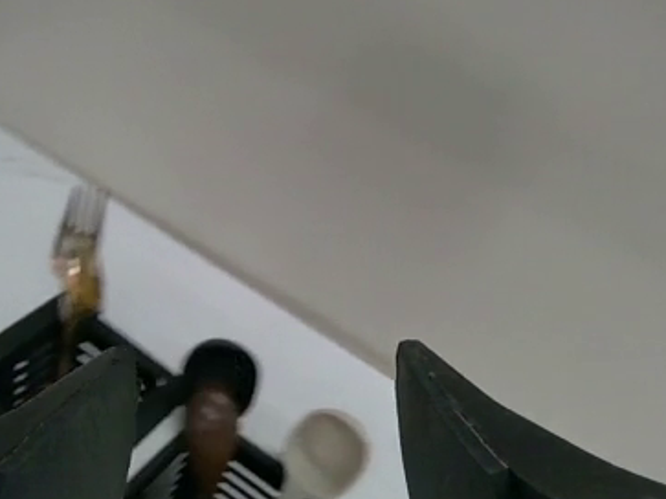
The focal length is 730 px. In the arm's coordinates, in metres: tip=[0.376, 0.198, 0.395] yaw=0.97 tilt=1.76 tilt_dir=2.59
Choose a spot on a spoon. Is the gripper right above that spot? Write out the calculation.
Spoon: at (327, 450)
Spot straight below the gripper: below the picture
Error right in the picture ≈ 0.085 m
Error up in the picture ≈ 0.143 m
Picture right, in the arm's axes = (cos(yaw), sin(yaw)) = (cos(0.97), sin(0.97)) = (0.565, 0.825)
Picture up, in the arm's axes = (-sin(yaw), cos(yaw)) = (-0.825, 0.565)
Move = error right * picture right + error up * picture up = 0.085 * (0.565, 0.825) + 0.143 * (-0.825, 0.565) = (-0.070, 0.151) m
Target = tip + move = (0.376, 0.198) + (-0.070, 0.151) = (0.306, 0.349) m
Distance to move = sqrt((-0.070)^2 + 0.151^2) = 0.166 m
Lined up (within 0.02 m)? 0.166 >= 0.02, so no
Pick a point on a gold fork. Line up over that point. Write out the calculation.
Gold fork: at (77, 235)
Spot straight below the gripper: below the picture
Error right in the picture ≈ -0.076 m
Error up in the picture ≈ 0.251 m
Picture right, in the arm's axes = (cos(yaw), sin(yaw)) = (cos(0.97), sin(0.97)) = (0.565, 0.825)
Picture up, in the arm's axes = (-sin(yaw), cos(yaw)) = (-0.825, 0.565)
Move = error right * picture right + error up * picture up = -0.076 * (0.565, 0.825) + 0.251 * (-0.825, 0.565) = (-0.250, 0.079) m
Target = tip + move = (0.376, 0.198) + (-0.250, 0.079) = (0.126, 0.277) m
Distance to move = sqrt((-0.250)^2 + 0.079^2) = 0.262 m
Lined up to begin with (within 0.02 m)? 0.262 >= 0.02, so no
